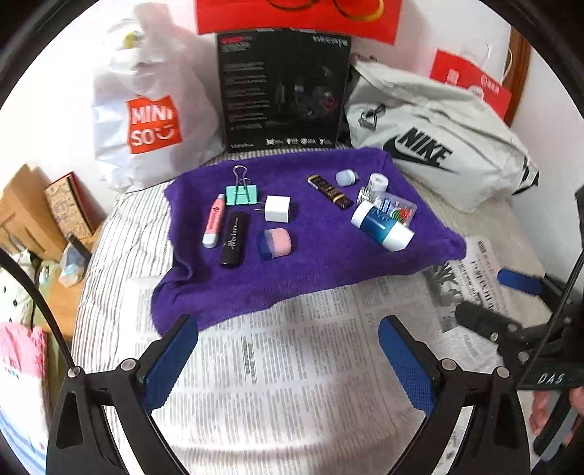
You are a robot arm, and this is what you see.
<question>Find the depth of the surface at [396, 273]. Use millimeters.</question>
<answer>240 mm</answer>
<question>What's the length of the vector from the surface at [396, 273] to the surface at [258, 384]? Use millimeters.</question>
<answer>192 mm</answer>
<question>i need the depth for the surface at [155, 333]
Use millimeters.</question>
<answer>199 mm</answer>
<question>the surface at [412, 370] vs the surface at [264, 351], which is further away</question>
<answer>the surface at [264, 351]</answer>
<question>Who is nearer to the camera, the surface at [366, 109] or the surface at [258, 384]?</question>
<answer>the surface at [258, 384]</answer>
